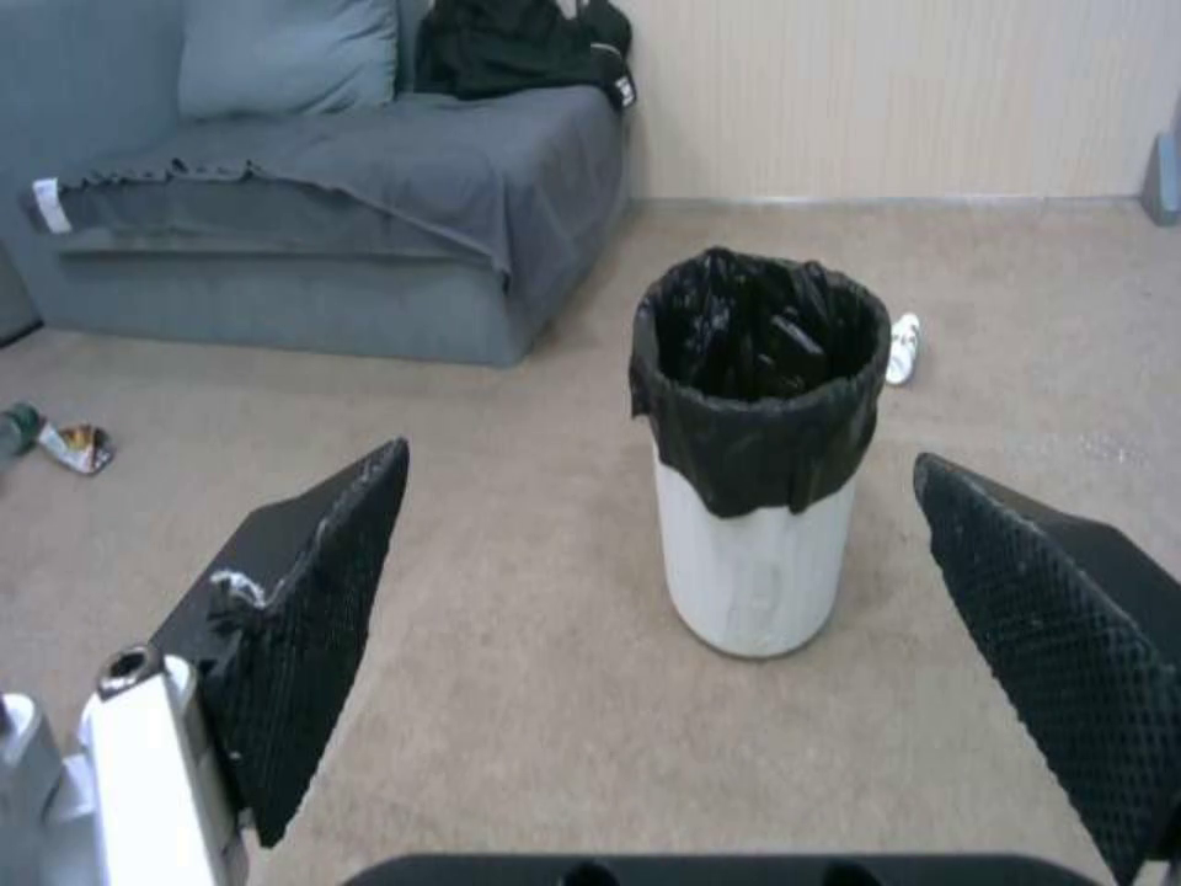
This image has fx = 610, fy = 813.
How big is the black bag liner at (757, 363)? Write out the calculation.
Real size ≈ 25.4 cm
Edges: (734, 515), (773, 259)
Size in the image = sqrt((773 - 734)^2 + (515 - 259)^2) = 259 px
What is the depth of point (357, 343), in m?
1.25
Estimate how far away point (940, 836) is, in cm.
50.7
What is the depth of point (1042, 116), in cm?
135.1
